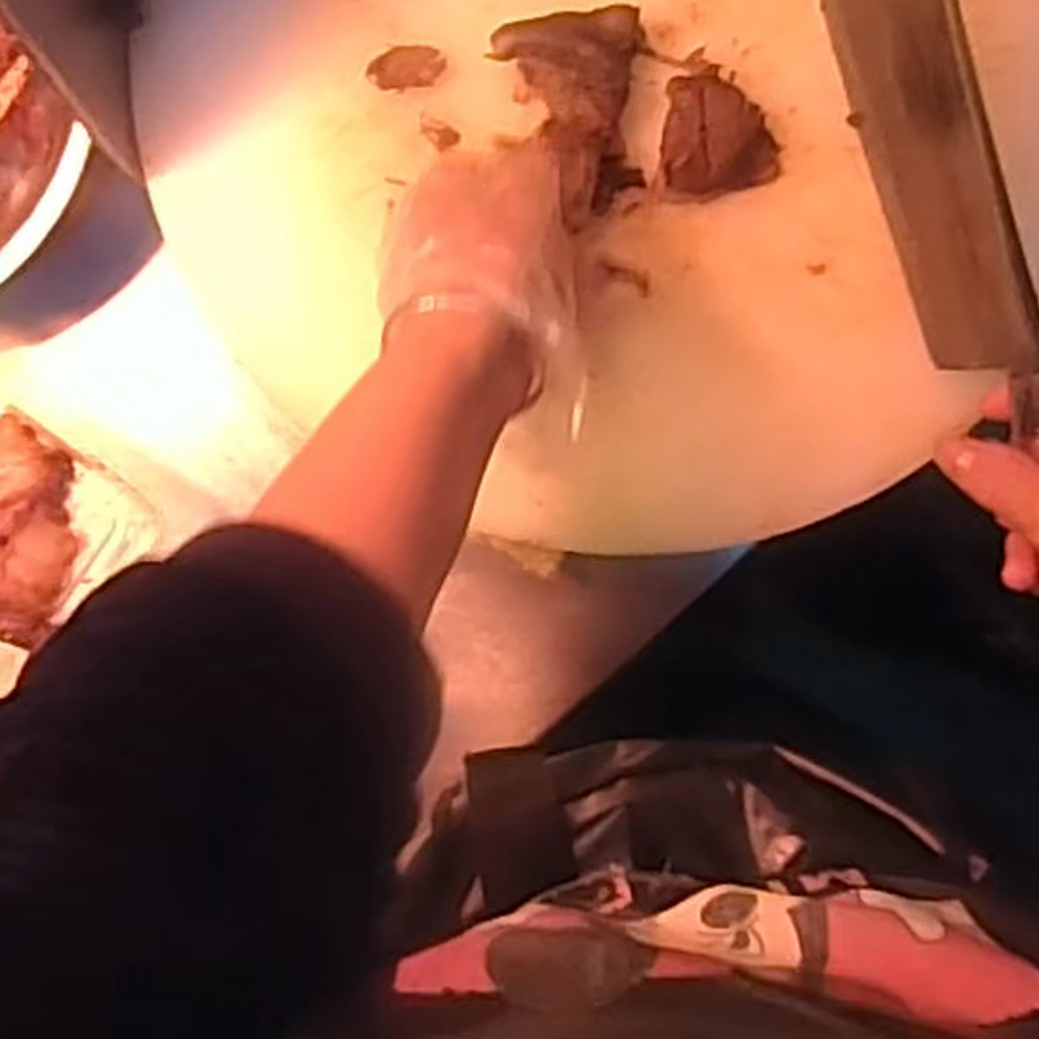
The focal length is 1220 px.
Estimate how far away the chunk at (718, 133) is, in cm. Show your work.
Edges: (708, 65), (708, 200)
Actual span: about 5.5 cm
Span in pixels = 200 - 65 = 135 px
Depth = focal length * actual span / span in pixels = 1220 * 5.5 / 135 = 49.7 cm
